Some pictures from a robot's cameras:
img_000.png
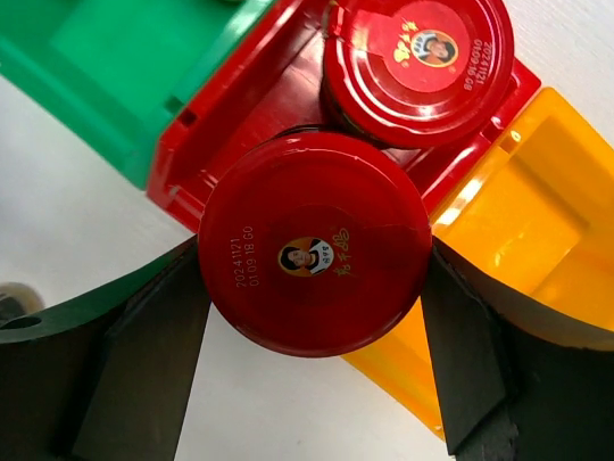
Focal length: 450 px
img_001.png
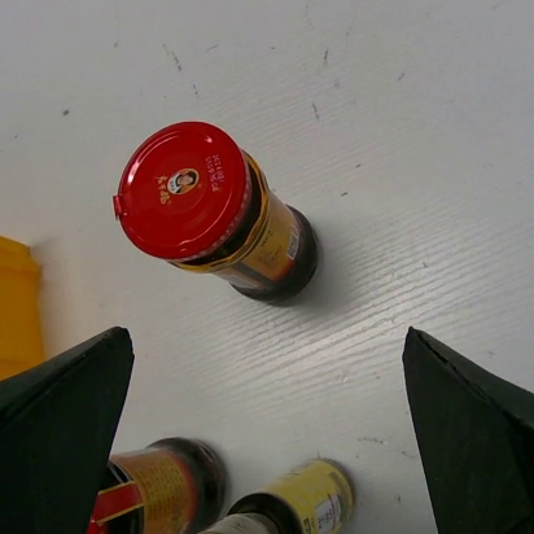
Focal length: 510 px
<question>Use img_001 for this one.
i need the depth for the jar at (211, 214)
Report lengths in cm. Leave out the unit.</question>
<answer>22</answer>
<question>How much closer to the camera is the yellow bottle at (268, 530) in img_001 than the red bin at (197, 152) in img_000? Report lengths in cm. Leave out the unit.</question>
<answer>3</answer>
